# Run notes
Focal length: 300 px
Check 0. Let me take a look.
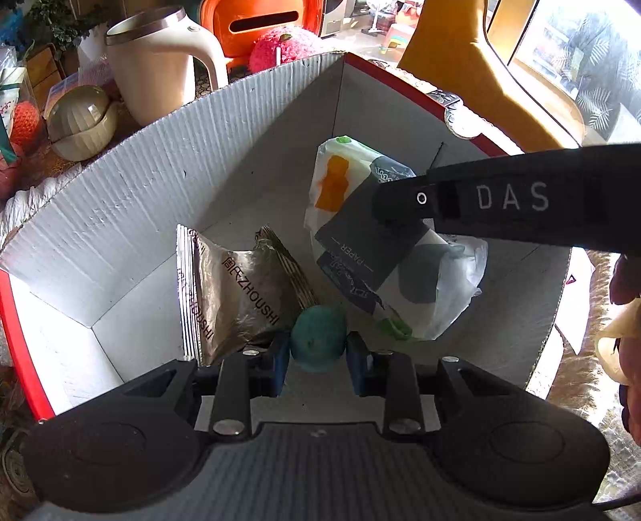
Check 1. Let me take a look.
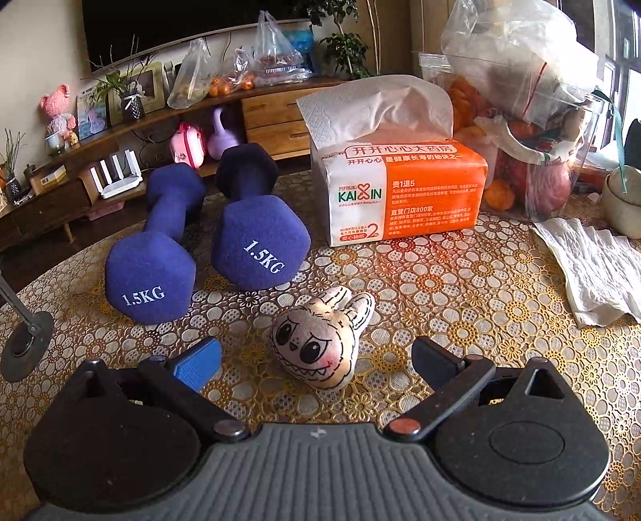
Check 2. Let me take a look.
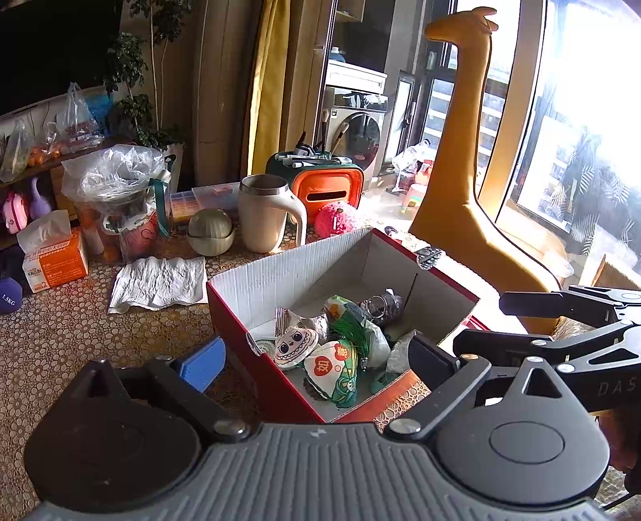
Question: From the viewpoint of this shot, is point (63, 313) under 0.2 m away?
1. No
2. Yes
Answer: 1

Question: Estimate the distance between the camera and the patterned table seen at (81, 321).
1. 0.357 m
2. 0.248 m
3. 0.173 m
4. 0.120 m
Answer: 1

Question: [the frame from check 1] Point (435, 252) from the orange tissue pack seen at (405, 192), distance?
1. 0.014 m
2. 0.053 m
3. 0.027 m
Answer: 2

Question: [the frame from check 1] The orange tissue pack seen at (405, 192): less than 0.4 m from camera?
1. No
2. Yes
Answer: 2

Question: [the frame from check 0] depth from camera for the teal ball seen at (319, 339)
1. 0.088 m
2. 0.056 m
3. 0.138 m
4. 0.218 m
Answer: 3

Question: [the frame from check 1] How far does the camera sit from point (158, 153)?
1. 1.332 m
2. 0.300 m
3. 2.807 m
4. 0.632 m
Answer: 1

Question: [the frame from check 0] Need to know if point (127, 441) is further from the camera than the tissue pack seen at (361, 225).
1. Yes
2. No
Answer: 2

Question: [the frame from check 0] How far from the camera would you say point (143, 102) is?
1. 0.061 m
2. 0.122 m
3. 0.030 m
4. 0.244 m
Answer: 4

